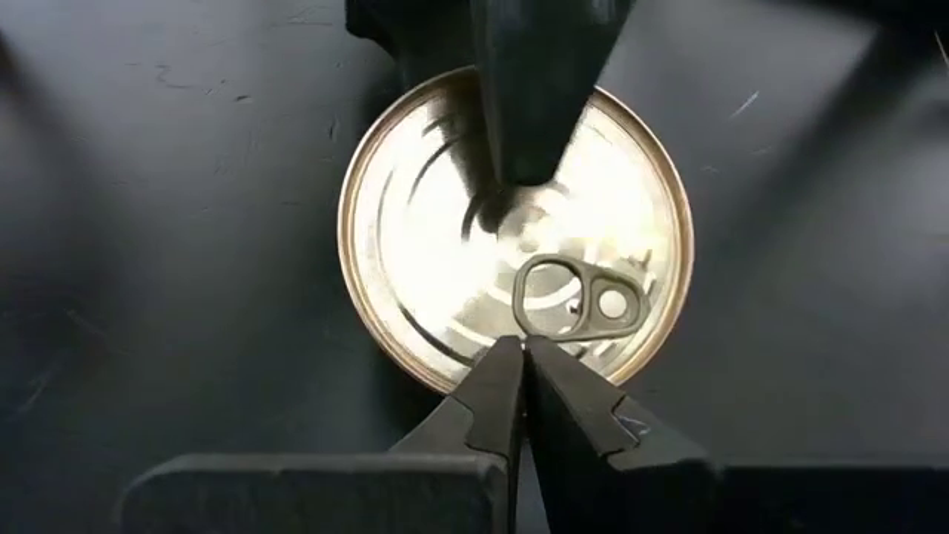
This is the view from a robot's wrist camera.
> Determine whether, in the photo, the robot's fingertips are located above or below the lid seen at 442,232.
The robot's fingertips appear below the lid seen at 442,232 in the photo.
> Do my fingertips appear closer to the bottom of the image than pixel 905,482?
No.
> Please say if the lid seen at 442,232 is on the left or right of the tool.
Measured against the claw, the lid seen at 442,232 lies left.
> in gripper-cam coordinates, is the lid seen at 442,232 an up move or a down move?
To point right at the lid seen at 442,232, the image-frame shift for the gripper is up.
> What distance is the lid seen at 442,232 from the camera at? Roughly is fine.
The lid seen at 442,232 lies at roughly 5 inches from the camera.
